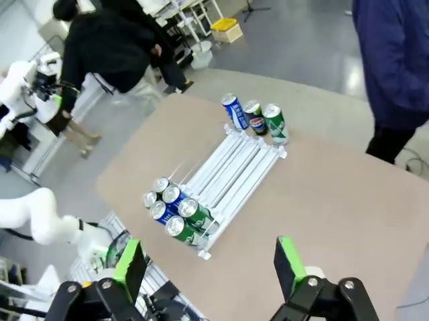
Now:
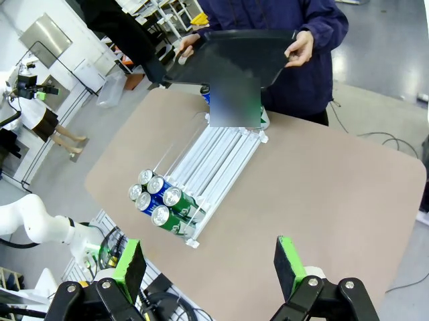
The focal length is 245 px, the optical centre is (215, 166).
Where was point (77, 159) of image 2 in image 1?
[88, 156]
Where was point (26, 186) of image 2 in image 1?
[35, 179]
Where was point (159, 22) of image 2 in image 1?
[179, 25]
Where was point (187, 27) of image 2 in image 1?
[206, 32]
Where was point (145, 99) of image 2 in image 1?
[162, 104]
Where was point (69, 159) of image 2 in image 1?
[80, 156]
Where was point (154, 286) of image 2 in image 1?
[161, 293]
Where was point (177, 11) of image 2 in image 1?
[198, 15]
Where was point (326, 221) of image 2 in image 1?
[340, 241]
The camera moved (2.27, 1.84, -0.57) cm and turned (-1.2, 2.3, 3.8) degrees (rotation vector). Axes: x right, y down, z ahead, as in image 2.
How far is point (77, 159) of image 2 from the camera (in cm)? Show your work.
Match in image 1: (88, 156)
Lens distortion: too large to triangulate
Depth by eye ~ 296.6 cm
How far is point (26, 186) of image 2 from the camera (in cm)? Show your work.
Match in image 1: (35, 179)
Lens distortion: too large to triangulate
Depth by eye ~ 352.7 cm
